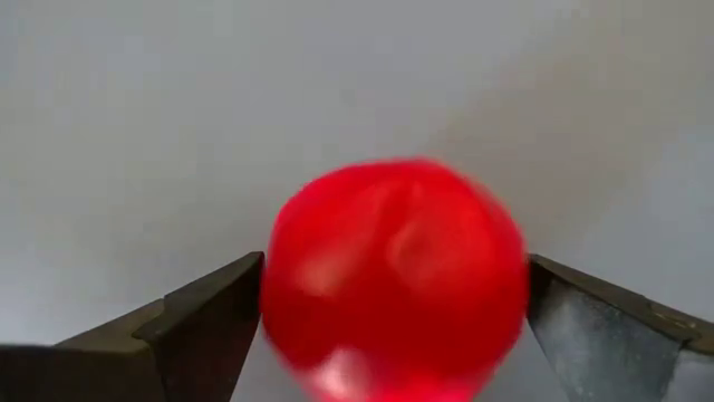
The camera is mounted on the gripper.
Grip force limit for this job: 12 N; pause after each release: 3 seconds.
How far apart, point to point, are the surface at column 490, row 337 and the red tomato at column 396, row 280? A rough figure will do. 3 cm
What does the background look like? It is a plain, blurry greyish surface with a faint brownish area.
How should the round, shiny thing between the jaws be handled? Gently, without squeezing hard
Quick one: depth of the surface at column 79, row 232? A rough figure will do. 14 cm
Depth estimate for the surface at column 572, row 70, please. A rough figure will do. 15 cm
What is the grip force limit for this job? 12 N
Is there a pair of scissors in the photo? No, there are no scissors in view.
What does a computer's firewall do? Filters network traffic
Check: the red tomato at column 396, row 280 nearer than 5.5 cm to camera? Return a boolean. false
